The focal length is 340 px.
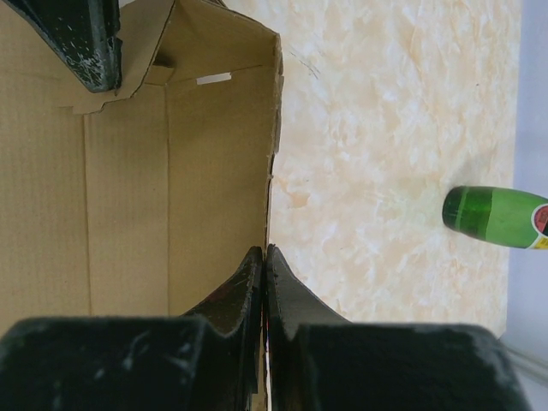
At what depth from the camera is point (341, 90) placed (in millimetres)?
306

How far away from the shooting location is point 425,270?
0.44 m

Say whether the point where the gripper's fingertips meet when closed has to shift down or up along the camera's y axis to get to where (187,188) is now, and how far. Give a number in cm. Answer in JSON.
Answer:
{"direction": "up", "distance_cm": 3.3}

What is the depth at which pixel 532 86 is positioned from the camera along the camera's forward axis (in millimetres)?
489

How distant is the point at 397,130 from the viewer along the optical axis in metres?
0.36

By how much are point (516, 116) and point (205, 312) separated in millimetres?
611

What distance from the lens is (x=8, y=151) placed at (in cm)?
17.6

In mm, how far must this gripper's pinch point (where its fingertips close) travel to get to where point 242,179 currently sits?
51

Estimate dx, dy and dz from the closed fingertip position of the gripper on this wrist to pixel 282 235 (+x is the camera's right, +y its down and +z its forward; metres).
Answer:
(0.012, 0.004, 0.151)

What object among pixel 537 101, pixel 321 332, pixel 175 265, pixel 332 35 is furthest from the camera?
pixel 537 101

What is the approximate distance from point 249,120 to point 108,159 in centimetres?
9.5

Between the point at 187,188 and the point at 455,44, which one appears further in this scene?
the point at 455,44

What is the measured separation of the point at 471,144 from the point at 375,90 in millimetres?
206

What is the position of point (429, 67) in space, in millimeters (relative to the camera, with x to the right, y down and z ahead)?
(173, -157, 370)

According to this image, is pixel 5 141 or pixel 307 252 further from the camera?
pixel 307 252

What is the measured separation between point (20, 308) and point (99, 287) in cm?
4.2

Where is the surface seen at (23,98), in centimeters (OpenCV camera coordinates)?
(-13.2, -5.8, 17.5)

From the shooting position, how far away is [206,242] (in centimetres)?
21.2

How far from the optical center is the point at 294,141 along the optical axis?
0.29m

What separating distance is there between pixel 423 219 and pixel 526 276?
330mm

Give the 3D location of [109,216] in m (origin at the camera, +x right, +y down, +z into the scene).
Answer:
(-0.103, 0.005, 0.209)

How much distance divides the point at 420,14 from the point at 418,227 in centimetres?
23.8

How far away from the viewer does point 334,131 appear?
0.31 m

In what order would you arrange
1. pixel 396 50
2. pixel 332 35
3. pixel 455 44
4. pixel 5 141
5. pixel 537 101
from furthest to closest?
pixel 537 101 > pixel 455 44 > pixel 396 50 > pixel 332 35 > pixel 5 141

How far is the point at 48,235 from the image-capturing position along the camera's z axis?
193 millimetres

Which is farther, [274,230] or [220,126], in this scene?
[274,230]

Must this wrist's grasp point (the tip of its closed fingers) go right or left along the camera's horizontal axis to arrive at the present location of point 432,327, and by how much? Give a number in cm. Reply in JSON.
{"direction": "right", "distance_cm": 2.0}
